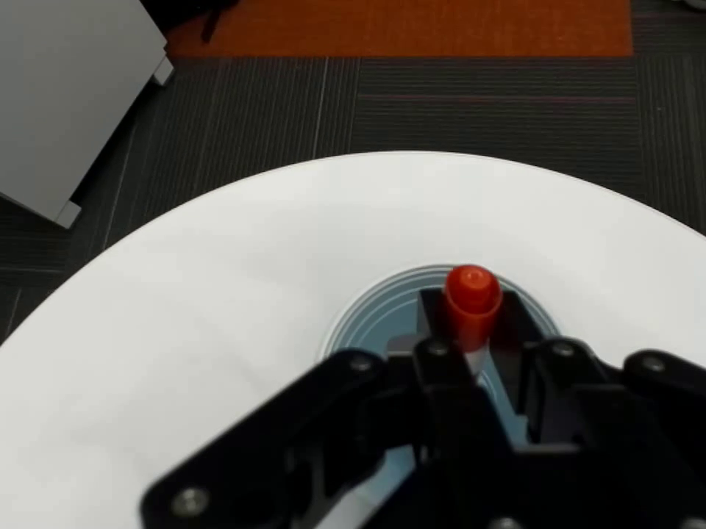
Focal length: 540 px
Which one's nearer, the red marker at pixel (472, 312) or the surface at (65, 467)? The red marker at pixel (472, 312).
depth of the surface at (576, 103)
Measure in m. 1.137 m.
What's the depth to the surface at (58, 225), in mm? 1203 mm.
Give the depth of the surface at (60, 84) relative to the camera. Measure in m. 1.019 m.
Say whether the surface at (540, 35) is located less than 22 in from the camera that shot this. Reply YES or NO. NO.
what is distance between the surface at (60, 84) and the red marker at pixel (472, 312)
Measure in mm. 1097 mm.
